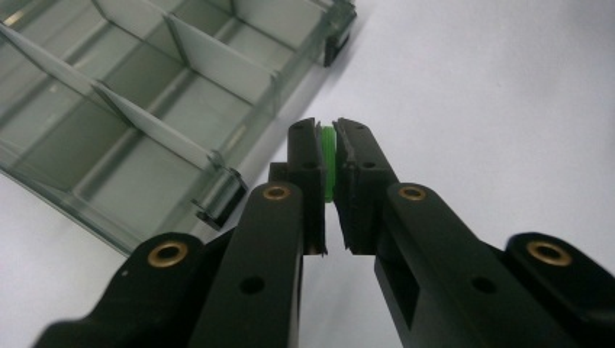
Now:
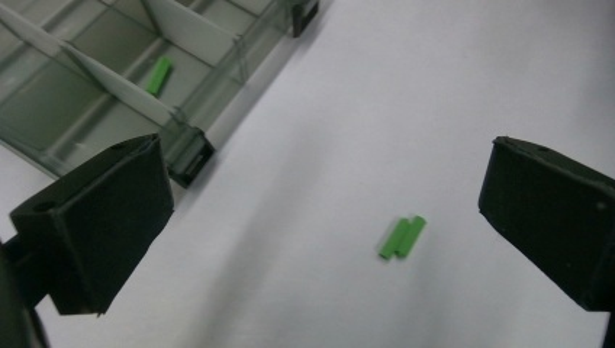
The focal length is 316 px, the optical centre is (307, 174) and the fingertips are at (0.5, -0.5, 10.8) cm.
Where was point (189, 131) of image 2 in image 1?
[226, 174]
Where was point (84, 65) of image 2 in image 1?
[115, 105]
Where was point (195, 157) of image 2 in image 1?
[230, 199]
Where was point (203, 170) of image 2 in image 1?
[236, 209]
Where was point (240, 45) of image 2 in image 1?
[277, 82]
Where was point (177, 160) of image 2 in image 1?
[213, 204]
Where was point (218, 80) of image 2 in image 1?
[255, 118]
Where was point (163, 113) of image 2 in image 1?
[201, 157]
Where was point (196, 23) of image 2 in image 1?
[231, 58]
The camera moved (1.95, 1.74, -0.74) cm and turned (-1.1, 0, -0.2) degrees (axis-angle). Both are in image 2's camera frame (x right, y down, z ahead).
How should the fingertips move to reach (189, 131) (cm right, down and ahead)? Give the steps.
In image 1: (226, 174)
Lens distortion: small
With the camera's turn undone = (226, 174) rotated by (1.1, 0, 0.2) degrees = (226, 168)
Parallax in x = 226 - 189 = 37 px
Pixels from centre = 226 - 307 = -81 px
Depth = (focal length × move right - pixels from centre × move ahead) / parallax = (316 × 1.95 - (-81) × (-0.74)) / 37 = (616.2 - 59.94) / 37 = 556.26 / 37 = 15.0 cm
Right of the camera = (x - centre x) × depth / focal length = (189 - 307) × 15.0 / 316 = -5.6 cm
Down from the camera = (y - centre y) × depth / focal length = (131 - 174) × 15.0 / 316 = -2.0 cm
Offset = (right, down, depth) - fingertips = (-5.6, -2.0, 15.0) - (0.5, -0.5, 10.8) = (-6.1, -1.5, 4.2) cm
Between the fingers? no
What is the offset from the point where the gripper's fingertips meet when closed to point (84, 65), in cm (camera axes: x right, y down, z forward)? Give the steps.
In image 1: (115, 105)
Lens distortion: small
With the camera's turn undone = (115, 105) rotated by (1.1, 0, 0.2) degrees = (114, 98)
Parallax in y = 98 - 65 = 33 px
Pixels from centre = 98 - 174 = -76 px
Depth = (focal length × move down - pixels from centre × move ahead) / parallax = (316 × 1.74 - (-76) × (-0.74)) / 33 = (549.84 - 56.24) / 33 = 493.6 / 33 = 15.0 cm
Right of the camera = (x - centre x) × depth / focal length = (84 - 307) × 15.0 / 316 = -10.6 cm
Down from the camera = (y - centre y) × depth / focal length = (65 - 174) × 15.0 / 316 = -5.2 cm
Offset = (right, down, depth) - fingertips = (-10.6, -5.2, 15.0) - (0.5, -0.5, 10.8) = (-11.1, -4.7, 4.2) cm
Between the fingers? no
